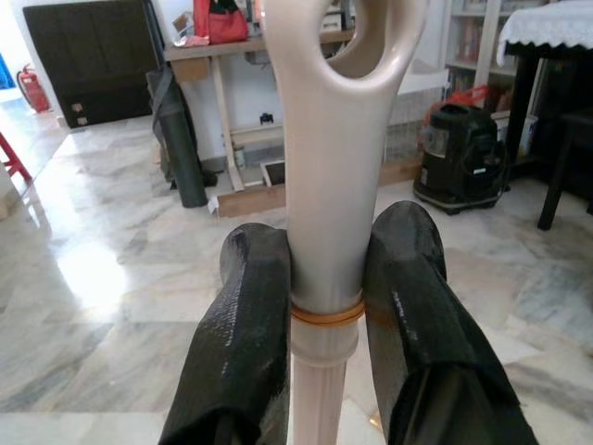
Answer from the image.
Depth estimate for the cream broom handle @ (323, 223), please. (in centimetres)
Roughly 8.1 centimetres.
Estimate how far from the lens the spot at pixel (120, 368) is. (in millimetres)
It's 1038 millimetres away.
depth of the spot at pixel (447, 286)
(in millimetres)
73 millimetres from the camera.
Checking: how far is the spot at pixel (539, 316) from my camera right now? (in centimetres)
Around 106.0 centimetres.
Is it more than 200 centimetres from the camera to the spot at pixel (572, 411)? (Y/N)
N
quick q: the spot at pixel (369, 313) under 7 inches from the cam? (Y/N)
Y
